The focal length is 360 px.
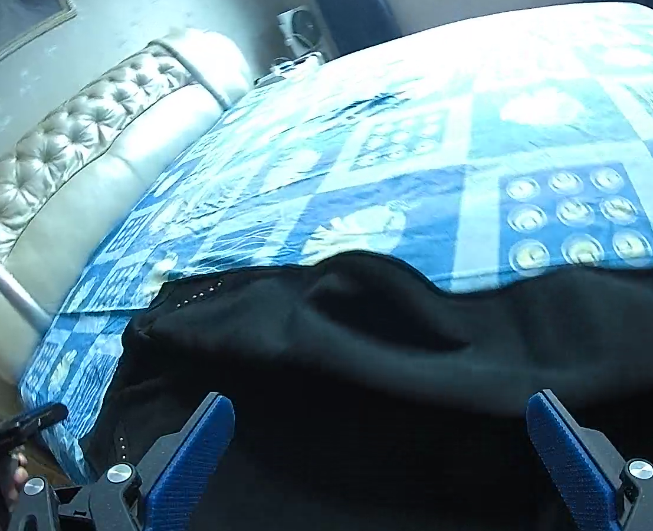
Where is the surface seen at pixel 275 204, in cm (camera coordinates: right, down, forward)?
(-8.2, -9.6, 56.1)

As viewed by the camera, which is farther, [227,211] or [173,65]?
[173,65]

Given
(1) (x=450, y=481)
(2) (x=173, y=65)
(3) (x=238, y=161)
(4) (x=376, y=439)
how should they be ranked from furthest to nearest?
(2) (x=173, y=65), (3) (x=238, y=161), (4) (x=376, y=439), (1) (x=450, y=481)

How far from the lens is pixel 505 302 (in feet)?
0.78

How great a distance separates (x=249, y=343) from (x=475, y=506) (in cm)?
20.2

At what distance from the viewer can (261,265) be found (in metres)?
0.44

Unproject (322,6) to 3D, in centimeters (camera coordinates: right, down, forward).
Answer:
(-12.4, -210.3, 240.1)

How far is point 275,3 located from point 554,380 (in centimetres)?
316.5

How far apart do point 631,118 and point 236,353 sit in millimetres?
529

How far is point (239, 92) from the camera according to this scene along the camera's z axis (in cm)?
167.1

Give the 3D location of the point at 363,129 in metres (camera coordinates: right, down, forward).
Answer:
(0.061, -0.252, 0.635)

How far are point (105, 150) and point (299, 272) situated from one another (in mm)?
1230

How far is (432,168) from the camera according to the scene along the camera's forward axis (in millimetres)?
423

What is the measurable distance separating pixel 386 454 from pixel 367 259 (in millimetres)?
144

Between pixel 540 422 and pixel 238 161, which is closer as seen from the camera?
pixel 540 422

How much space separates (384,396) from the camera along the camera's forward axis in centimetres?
20.9

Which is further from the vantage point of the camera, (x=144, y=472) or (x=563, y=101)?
(x=563, y=101)

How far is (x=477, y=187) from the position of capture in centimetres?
35.4

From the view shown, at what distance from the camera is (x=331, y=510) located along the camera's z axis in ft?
0.60

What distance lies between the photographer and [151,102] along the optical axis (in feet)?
4.37

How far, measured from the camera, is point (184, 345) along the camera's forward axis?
331 millimetres

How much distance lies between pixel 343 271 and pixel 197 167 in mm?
1002

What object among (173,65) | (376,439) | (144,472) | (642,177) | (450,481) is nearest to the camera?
(144,472)
